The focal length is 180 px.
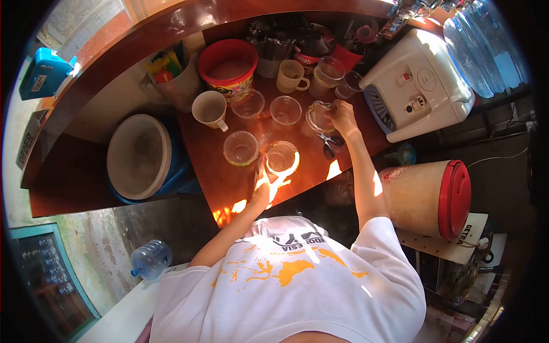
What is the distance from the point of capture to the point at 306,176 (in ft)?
1.90

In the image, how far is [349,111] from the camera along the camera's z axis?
0.40 metres

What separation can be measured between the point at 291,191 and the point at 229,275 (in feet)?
1.26

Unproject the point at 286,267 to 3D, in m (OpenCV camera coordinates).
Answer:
(0.021, 0.154, 0.239)

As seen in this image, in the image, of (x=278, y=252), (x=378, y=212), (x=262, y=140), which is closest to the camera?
(x=278, y=252)

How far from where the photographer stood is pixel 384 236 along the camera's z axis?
25.2 cm

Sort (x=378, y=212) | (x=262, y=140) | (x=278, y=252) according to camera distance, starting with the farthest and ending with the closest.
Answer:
(x=262, y=140) → (x=378, y=212) → (x=278, y=252)

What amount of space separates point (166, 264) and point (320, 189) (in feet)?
4.35

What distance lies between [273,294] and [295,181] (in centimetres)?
41.3

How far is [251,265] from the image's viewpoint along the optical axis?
9.41 inches

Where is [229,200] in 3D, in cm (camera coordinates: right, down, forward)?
(-13.5, 10.4, 53.4)

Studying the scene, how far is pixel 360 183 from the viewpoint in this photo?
37.1 cm

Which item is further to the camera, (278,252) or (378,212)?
(378,212)

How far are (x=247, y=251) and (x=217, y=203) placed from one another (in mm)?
294

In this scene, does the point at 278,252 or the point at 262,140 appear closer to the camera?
the point at 278,252

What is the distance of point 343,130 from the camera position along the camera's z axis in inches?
15.34

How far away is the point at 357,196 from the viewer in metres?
0.38

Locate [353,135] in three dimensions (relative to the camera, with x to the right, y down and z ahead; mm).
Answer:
(183, -72, 368)

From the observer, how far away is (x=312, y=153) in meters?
0.58

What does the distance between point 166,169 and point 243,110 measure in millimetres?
322

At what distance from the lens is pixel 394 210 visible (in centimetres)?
46.8

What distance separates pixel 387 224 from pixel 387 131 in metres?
0.47
